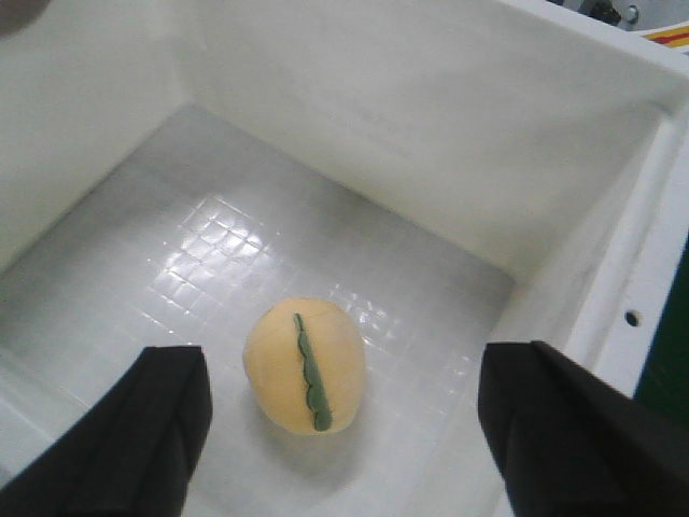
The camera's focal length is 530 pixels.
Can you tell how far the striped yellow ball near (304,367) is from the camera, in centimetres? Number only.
30.2
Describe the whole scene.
A pale yellow-orange rounded object with a dark green strip on it sits on the grey floor of a white bin. Two dark, blurry gripper fingers show at the bottom of the view. Light reflects off the bin floor in a grid pattern, and a few other items are partly visible outside the bin at the upper right.
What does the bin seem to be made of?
The bin seems to be made of white plastic.
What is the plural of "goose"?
It's "geese".
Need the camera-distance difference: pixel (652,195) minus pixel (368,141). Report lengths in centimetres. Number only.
-16.5
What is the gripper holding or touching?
The gripper doesn't appear to be holding or touching anything.
